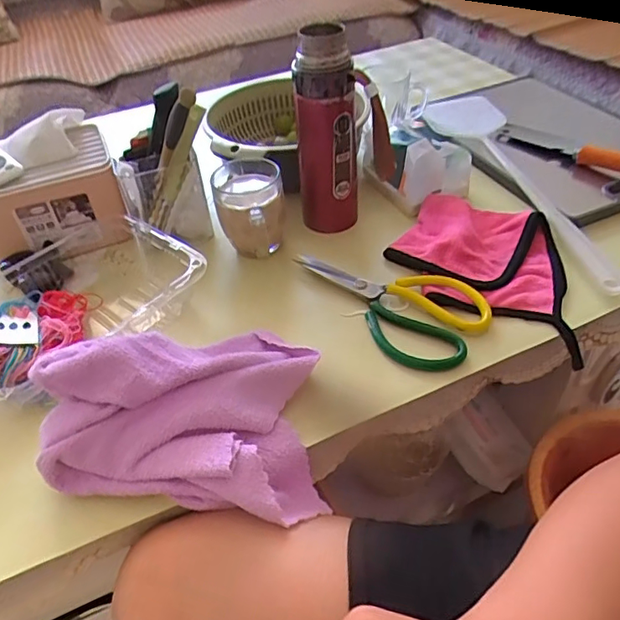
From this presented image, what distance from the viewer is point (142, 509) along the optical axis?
1.268 ft

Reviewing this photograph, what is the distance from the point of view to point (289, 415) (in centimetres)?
43.0

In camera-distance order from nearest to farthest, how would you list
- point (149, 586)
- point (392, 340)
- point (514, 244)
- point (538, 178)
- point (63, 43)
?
point (149, 586), point (392, 340), point (514, 244), point (538, 178), point (63, 43)

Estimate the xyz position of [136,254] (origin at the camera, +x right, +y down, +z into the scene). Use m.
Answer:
(-0.204, -0.065, 0.604)

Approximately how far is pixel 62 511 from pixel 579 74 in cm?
131.9

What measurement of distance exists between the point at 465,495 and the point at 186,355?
20.71 inches

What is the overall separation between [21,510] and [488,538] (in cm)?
36.9

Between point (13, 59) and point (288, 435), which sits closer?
point (288, 435)

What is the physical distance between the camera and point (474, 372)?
46.2 cm

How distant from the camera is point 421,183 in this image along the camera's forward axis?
630 mm

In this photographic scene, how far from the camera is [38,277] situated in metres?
0.548

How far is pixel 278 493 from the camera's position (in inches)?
15.95

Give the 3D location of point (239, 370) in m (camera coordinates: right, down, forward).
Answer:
(-0.059, 0.050, 0.426)

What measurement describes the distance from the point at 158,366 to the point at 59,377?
0.071 metres

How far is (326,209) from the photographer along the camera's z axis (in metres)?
0.604

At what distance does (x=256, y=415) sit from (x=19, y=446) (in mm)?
202

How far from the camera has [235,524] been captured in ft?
1.230

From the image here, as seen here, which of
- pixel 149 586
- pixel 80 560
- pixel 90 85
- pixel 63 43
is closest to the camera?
pixel 149 586

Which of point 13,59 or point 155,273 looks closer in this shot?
point 155,273

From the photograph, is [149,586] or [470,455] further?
[470,455]

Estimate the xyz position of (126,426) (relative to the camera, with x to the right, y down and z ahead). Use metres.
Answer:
(-0.138, 0.088, 0.386)

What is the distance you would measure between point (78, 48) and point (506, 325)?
1.458 meters

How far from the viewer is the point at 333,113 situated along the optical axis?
1.712ft
